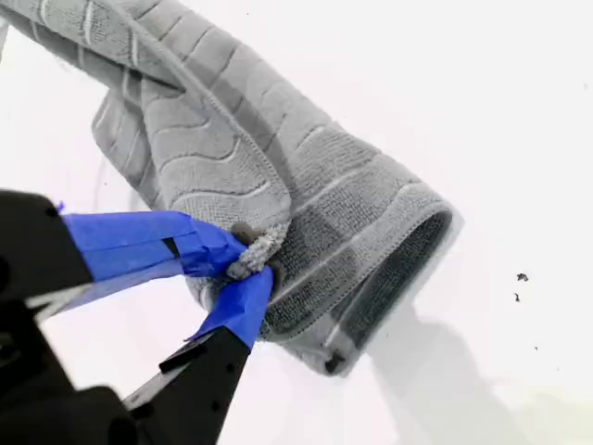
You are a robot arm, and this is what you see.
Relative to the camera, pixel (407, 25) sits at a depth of 20.1 cm.
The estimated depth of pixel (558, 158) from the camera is 16.0 cm.
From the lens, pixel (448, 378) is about 18.3 cm away.
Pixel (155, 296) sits 32.4 cm from the camera.
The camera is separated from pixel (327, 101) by 22.7 cm.
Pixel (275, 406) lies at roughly 24.3 cm from the camera.
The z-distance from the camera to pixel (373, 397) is 20.5 cm.
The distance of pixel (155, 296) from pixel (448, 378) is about 22.6 cm.
